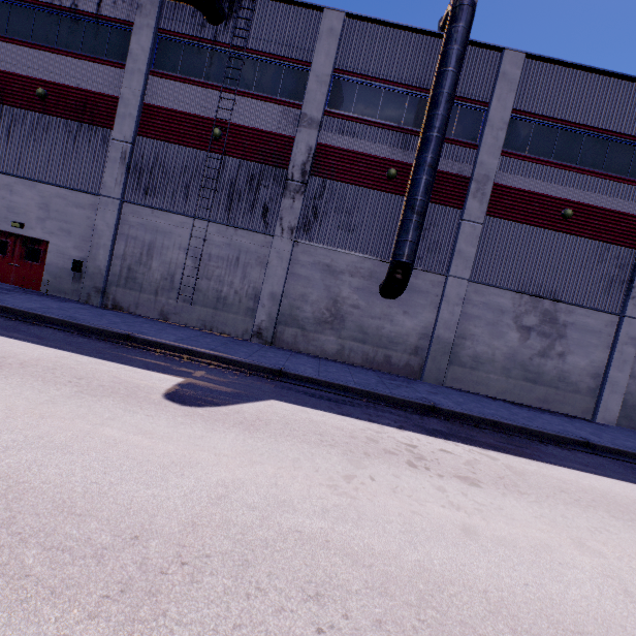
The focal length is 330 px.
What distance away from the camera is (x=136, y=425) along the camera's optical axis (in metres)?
5.24

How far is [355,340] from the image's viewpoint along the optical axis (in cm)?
1515

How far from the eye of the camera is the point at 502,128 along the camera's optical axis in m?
14.6

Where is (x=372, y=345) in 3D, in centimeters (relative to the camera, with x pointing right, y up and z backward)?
(248, -127, -1514)

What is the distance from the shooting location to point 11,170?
15.1 meters

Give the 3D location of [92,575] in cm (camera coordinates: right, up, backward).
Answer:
(-181, -207, -262)

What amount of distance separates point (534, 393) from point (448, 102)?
13.0 metres

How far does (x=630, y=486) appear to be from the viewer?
25.8 ft

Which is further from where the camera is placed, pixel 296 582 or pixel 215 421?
pixel 215 421

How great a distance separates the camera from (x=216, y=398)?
7.37 meters

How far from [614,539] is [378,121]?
51.5 feet

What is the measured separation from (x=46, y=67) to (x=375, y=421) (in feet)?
67.4

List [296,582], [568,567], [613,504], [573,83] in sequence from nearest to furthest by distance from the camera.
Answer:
1. [296,582]
2. [568,567]
3. [613,504]
4. [573,83]

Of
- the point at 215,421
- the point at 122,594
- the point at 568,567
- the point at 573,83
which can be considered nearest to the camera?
the point at 122,594

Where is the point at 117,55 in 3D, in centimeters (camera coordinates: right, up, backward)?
(-906, 1183, -1502)

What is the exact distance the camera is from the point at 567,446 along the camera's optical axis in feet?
33.1

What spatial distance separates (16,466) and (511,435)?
11.5m

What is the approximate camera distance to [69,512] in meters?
3.20

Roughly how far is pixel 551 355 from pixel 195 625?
17126 millimetres

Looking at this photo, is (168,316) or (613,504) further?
(168,316)

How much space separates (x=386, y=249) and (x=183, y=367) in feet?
32.9

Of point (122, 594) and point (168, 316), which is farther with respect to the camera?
point (168, 316)

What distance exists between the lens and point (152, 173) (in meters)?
15.0
